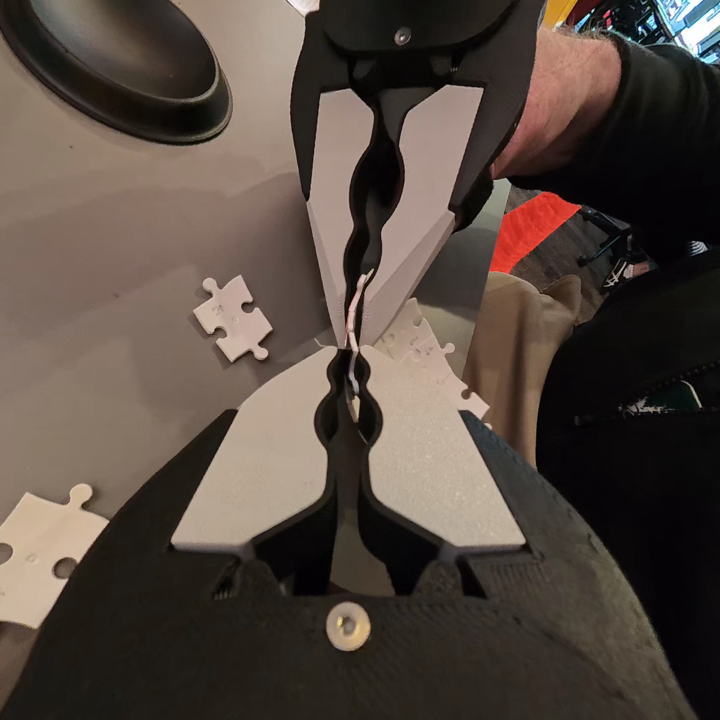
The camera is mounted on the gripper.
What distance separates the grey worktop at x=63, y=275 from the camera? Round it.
The distance from the camera to the grey worktop at x=63, y=275 is 5 in.
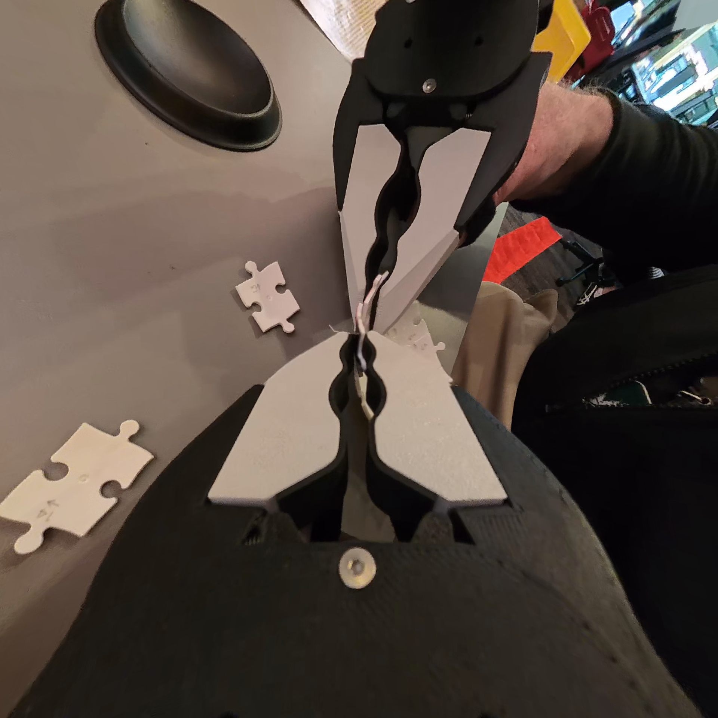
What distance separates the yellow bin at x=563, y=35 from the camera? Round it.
The distance from the camera to the yellow bin at x=563, y=35 is 14 in.
